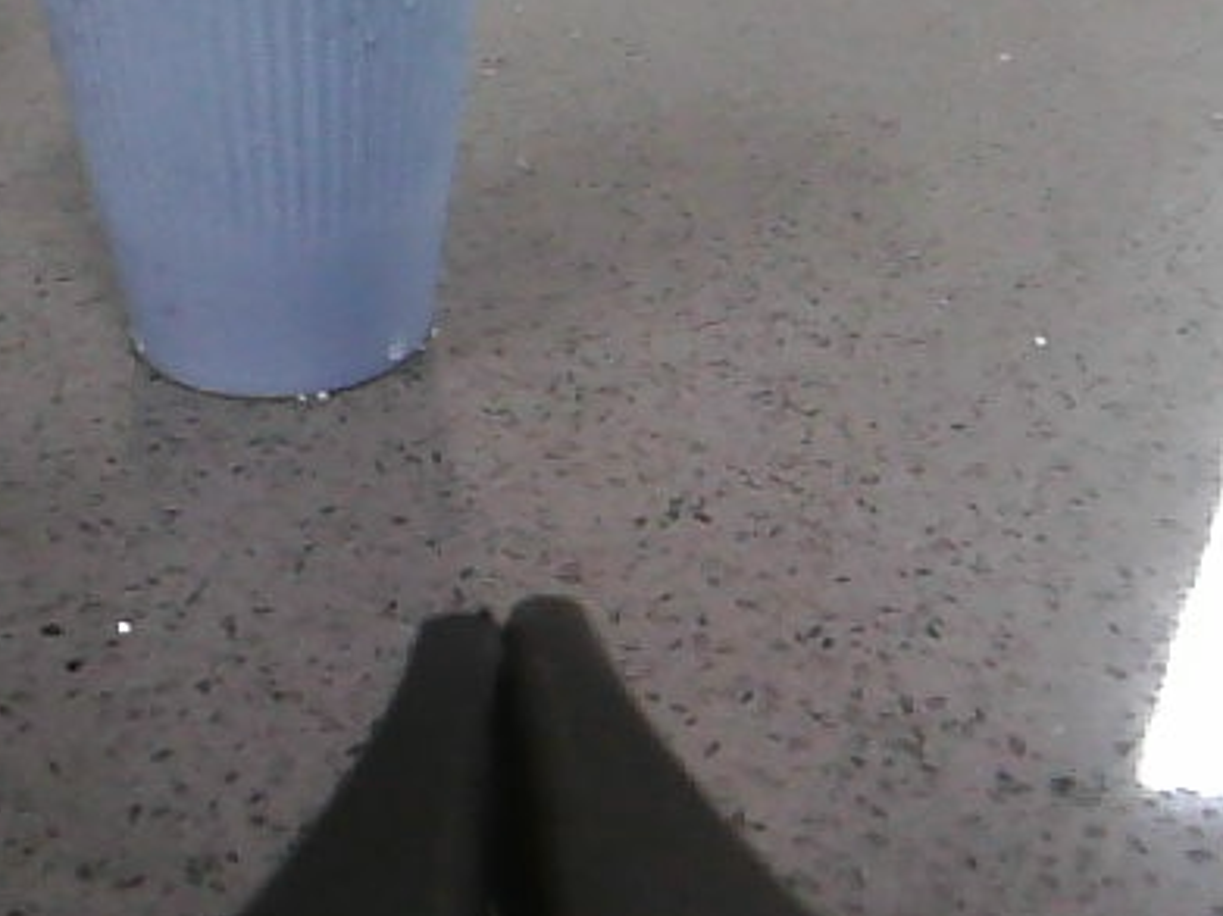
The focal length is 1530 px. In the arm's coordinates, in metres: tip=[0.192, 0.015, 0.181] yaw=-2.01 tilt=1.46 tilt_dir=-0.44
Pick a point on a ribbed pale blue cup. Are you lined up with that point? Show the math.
Ribbed pale blue cup: at (251, 39)
Where the gripper would land, going straight down: below the image
Error right in the image ≈ -0.037 m
Error up in the image ≈ 0.134 m
Image right, in the arm's axes = (cos(yaw), sin(yaw)) = (cos(-2.01), sin(-2.01)) = (-0.425, -0.905)
Image up, in the arm's axes = (-sin(yaw), cos(yaw)) = (0.905, -0.425)
Move = error right × image right + error up × image up = -0.037 × (-0.425, -0.905) + 0.134 × (0.905, -0.425) = (0.137, -0.023) m
Target = tip + move = (0.192, 0.015) + (0.137, -0.023) = (0.329, -0.008) m
Length of the move = √(0.137² + (-0.023)²) = 0.139 m
Lined up (within 0.02 m)? 0.139 ≥ 0.02, so no
